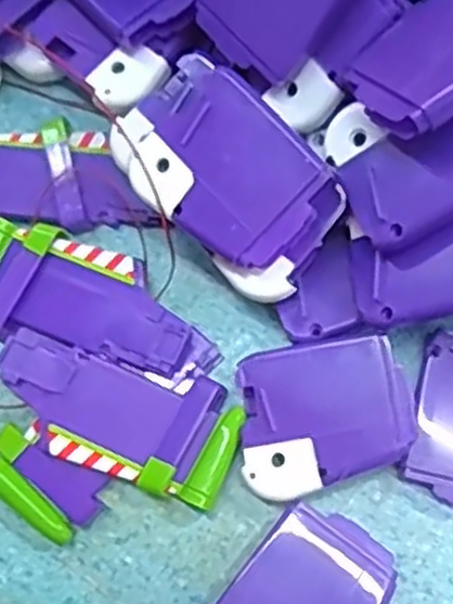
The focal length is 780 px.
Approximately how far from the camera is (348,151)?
0.274m

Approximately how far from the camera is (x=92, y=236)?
0.321m

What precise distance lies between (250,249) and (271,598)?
11.8cm

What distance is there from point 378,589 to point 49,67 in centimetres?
23.7

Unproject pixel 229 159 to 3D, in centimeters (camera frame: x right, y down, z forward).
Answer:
(0.2, -4.7, 27.4)

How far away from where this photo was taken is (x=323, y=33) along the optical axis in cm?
27.4

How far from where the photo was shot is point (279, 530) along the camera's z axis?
26.5 cm

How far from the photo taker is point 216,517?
282 millimetres

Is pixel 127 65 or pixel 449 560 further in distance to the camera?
pixel 127 65

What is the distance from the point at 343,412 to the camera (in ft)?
0.876

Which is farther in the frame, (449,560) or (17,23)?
(17,23)

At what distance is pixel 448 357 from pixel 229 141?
10.7 centimetres

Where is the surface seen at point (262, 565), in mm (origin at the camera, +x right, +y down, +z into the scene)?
(12, 90, 262)

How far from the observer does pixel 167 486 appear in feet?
0.913

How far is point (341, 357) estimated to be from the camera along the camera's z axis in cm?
27.3

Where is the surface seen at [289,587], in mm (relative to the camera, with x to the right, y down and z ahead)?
(21, 97, 258)

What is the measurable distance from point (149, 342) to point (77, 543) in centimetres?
7.7

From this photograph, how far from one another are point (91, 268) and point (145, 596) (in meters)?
0.121

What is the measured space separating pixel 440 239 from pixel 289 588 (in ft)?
0.424

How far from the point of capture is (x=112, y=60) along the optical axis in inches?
12.21
